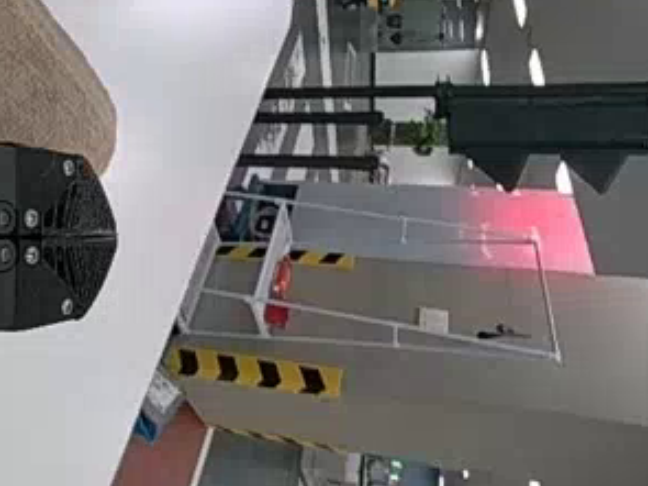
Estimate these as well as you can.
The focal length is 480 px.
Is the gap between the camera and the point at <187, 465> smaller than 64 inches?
no

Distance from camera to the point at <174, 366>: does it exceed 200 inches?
no

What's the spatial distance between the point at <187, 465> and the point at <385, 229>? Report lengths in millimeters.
about 1658 millimeters

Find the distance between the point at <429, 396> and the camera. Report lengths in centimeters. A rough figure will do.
about 193 centimeters

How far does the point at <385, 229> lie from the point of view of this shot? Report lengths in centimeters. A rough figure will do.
about 246 centimeters

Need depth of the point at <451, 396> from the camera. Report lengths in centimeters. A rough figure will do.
about 192 centimeters

